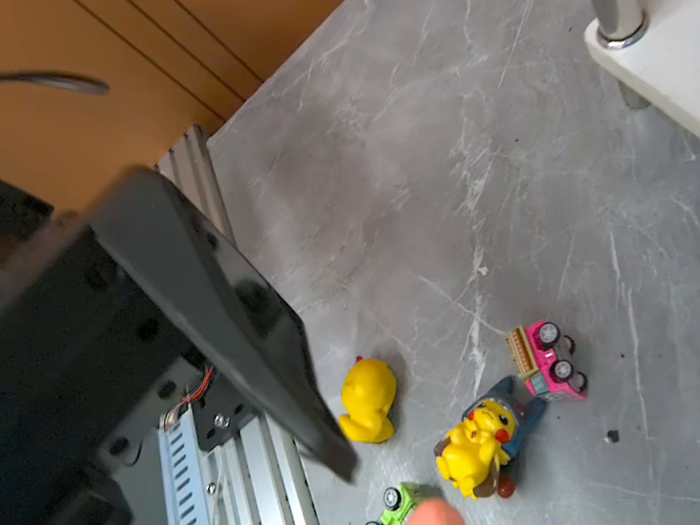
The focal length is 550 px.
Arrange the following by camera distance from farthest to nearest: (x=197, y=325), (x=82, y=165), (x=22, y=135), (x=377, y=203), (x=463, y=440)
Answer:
(x=82, y=165)
(x=22, y=135)
(x=377, y=203)
(x=463, y=440)
(x=197, y=325)

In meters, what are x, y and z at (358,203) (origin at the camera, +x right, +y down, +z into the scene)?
(0.010, -0.051, 0.502)

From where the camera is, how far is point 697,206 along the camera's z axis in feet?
1.057

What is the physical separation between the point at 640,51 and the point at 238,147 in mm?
460

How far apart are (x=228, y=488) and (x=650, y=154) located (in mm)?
404

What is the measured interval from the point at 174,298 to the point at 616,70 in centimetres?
31.2

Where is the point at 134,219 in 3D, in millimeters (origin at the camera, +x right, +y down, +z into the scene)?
(-50, -10, 133)

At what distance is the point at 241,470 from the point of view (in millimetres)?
468

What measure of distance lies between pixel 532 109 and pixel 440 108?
0.090 m

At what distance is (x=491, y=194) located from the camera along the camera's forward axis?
1.369 ft

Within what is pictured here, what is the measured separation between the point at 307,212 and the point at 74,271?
40.3cm

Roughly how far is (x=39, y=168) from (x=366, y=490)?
1.892 feet

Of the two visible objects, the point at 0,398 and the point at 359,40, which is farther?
the point at 359,40

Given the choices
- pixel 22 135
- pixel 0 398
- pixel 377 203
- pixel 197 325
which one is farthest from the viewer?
pixel 22 135

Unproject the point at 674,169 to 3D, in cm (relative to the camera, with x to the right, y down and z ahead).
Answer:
(21.2, -5.7, 33.9)

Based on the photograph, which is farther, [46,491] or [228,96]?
[228,96]

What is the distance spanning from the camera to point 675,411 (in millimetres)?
291

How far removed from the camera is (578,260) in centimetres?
35.6

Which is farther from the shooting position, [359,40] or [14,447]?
[359,40]

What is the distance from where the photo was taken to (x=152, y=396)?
0.559 feet

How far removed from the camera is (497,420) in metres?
0.314

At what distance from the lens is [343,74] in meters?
0.589

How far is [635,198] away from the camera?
347mm
